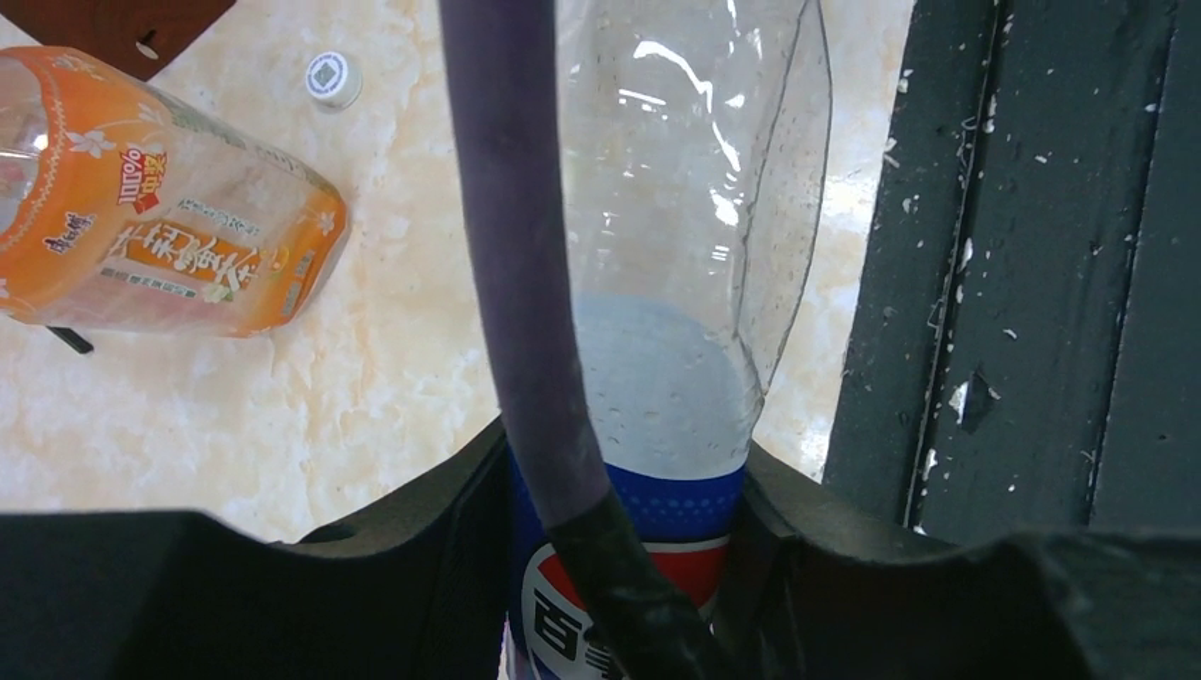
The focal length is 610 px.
Along the camera's viewing axis, the bottle at pixel (173, 227) is 25.3 cm out.
Along the camera's viewing axis, the white cap is 35.1 cm out.
Edge to edge, the white cap spans 3.5 cm.
